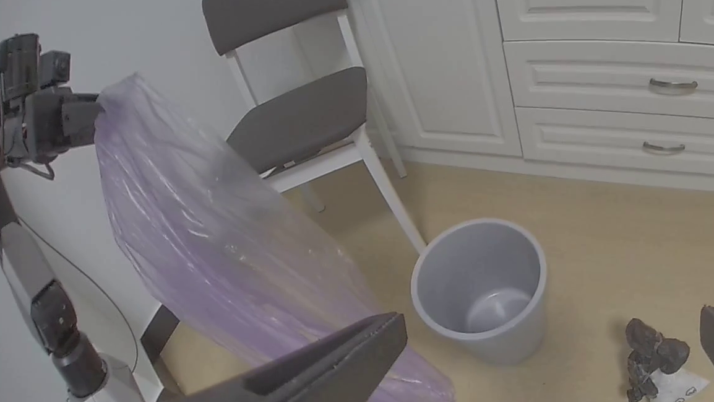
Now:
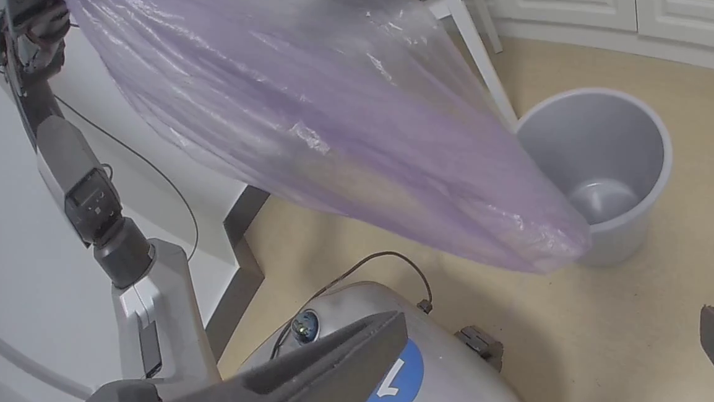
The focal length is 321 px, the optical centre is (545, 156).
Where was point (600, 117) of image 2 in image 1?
[491, 240]
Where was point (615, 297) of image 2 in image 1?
[526, 388]
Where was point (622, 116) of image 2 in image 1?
[508, 239]
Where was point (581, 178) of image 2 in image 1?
[483, 291]
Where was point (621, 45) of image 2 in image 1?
[510, 167]
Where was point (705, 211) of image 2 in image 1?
[592, 304]
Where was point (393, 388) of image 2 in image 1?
out of view
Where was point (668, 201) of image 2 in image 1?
[560, 300]
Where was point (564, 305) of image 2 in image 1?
out of view
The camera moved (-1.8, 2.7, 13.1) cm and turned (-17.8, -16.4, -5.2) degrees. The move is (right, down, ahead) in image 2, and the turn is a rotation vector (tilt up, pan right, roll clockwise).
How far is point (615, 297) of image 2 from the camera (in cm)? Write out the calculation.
Match in image 1: (526, 388)
Lens distortion: too large to triangulate
Depth by eye: about 52.2 cm
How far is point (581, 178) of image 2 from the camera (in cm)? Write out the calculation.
Match in image 1: (483, 291)
Lens distortion: too large to triangulate
Depth by eye: about 63.2 cm
